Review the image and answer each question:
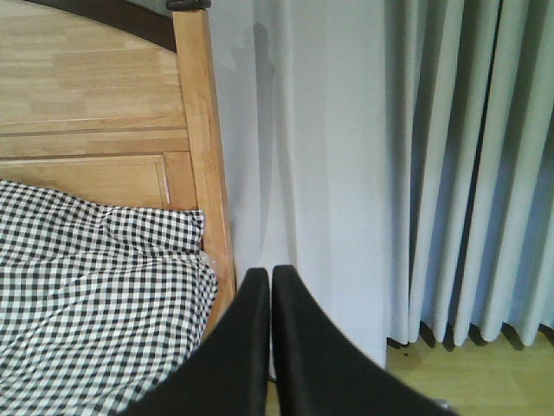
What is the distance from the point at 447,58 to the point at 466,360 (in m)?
0.894

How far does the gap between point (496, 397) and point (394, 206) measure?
0.596 meters

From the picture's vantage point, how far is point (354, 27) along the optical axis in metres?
0.971

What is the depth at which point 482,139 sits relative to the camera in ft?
3.648

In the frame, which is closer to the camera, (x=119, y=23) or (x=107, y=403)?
(x=107, y=403)

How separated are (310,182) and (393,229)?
12.55 inches

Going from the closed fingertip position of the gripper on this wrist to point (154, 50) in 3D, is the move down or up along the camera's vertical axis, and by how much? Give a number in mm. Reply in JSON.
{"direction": "up", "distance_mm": 318}

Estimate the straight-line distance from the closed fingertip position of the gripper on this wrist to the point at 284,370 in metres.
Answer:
0.033

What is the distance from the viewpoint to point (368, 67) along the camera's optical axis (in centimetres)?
99.0

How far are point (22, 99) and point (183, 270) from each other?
520mm

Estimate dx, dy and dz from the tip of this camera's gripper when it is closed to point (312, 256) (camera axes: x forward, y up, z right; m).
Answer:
(0.976, -0.139, 0.112)

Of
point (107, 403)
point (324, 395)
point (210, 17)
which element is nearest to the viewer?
point (324, 395)

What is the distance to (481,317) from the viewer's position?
1345 millimetres

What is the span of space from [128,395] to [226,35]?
764mm

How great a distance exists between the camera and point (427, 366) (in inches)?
51.53

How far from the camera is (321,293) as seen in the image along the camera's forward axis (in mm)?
1127

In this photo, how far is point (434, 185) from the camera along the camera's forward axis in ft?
3.796

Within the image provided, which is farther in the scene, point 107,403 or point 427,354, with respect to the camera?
point 427,354

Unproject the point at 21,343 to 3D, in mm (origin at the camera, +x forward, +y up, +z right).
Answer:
(742, -263, -423)

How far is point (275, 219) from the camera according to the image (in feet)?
3.633

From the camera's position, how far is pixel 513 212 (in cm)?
117.8

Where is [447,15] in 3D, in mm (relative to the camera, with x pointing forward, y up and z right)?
(1002, 402, 412)

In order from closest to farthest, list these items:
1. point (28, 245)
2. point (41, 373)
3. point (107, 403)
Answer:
point (107, 403) → point (41, 373) → point (28, 245)

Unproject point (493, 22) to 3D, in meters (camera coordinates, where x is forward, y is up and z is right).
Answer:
(1.010, 0.387, 0.522)

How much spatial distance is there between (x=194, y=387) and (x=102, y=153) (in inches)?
39.27

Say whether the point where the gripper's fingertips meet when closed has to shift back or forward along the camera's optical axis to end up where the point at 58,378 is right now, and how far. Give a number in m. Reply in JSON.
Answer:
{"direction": "forward", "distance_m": 0.524}

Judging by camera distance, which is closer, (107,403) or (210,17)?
(107,403)
